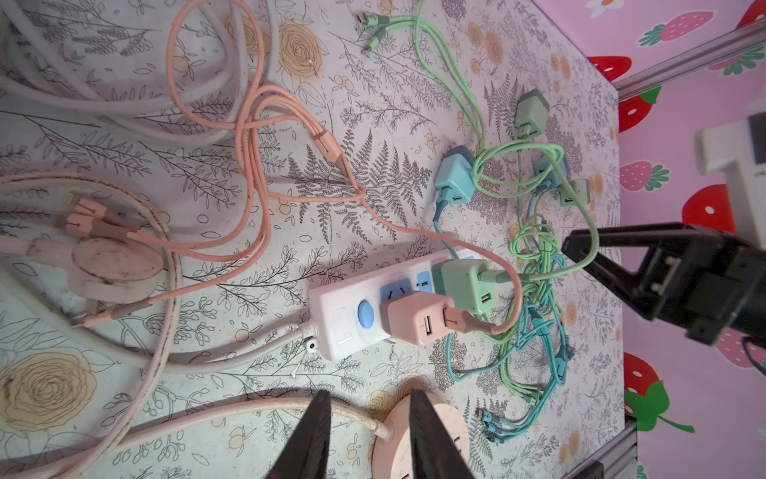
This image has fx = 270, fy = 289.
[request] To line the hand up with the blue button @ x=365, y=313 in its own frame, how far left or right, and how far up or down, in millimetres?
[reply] The sideways and vertical offset from the gripper's axis to the blue button @ x=365, y=313 is 3 mm left and 48 mm down.
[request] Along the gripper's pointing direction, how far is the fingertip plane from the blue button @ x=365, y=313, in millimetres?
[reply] 107 mm.
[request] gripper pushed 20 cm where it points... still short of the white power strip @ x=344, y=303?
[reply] No.
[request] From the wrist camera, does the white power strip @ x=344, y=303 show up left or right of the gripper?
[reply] Left, as far as I can tell.
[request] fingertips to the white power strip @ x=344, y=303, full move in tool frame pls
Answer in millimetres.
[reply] It's 19 mm left, 38 mm down and 105 mm forward.
